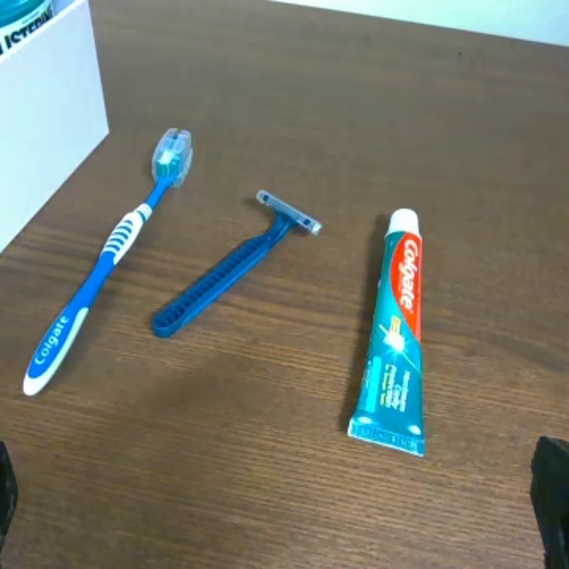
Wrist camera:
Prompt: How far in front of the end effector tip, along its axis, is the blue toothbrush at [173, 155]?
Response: Around 25.9 centimetres

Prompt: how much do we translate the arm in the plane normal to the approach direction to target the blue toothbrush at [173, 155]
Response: 5.8 centimetres to the left, 0.9 centimetres up

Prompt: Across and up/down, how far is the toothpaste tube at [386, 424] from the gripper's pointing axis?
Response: 5.6 centimetres to the right, 8.2 centimetres down

